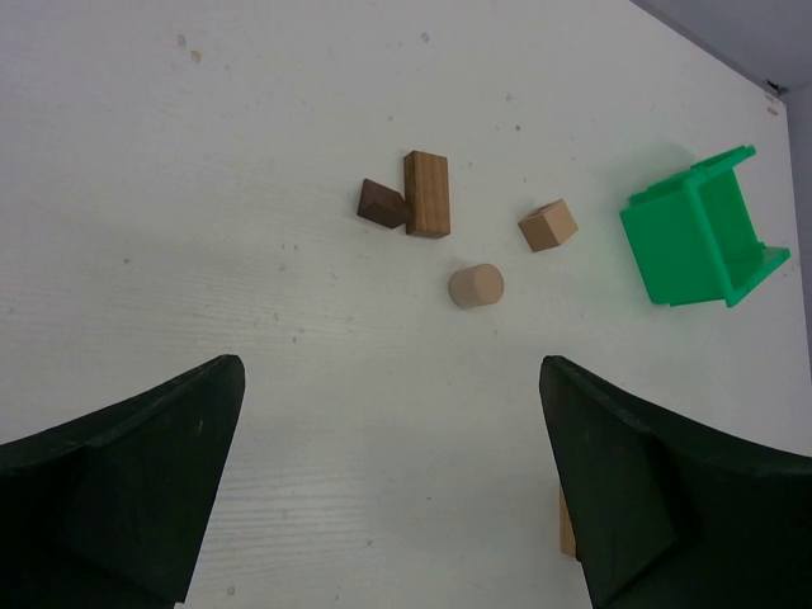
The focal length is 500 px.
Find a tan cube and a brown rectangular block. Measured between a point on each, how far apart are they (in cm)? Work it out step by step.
Tan cube: at (548, 227), depth ≈ 39.2 cm
Brown rectangular block: at (424, 170), depth ≈ 35.3 cm
Offset across the image ≈ 10.5 cm
Depth offset = 39.2 - 35.3 = 3.9 cm
Straight-line distance = √(offset across the image² + depth offset²) = √(10.5² + 3.9²) = 11.2 cm
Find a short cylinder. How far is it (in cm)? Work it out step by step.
Location: (477, 286)
Edge pixels: (449, 290), (503, 281)
Size in the image = √((503 - 449)² + (290 - 281)²) = 55 px
Physical size ≈ 4.0 cm
Depth = focal length × physical size / size in the image = 500 × 4.0 / 55 = 36.4 cm
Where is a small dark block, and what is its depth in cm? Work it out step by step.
Location: (382, 203)
Edge pixels: (360, 196), (411, 217)
Size in the image = √((411 - 360)² + (217 - 196)²) = 55 px
Physical size ≈ 3.8 cm
Depth = focal length × physical size / size in the image = 500 × 3.8 / 55 = 34.5 cm
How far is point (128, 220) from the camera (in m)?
0.265
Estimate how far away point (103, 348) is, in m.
0.251
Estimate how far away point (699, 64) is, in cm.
61.7
